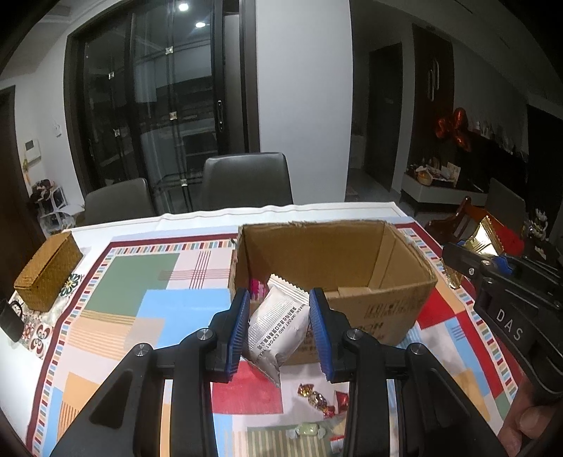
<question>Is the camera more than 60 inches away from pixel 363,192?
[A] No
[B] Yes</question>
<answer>[B] Yes</answer>
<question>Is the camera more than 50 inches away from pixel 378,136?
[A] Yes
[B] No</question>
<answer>[A] Yes</answer>
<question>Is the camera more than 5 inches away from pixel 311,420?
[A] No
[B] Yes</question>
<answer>[B] Yes</answer>
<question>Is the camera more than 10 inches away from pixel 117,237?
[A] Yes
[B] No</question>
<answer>[A] Yes</answer>
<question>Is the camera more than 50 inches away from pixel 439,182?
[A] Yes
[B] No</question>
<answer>[A] Yes</answer>
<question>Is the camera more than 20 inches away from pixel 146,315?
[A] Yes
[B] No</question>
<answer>[B] No</answer>
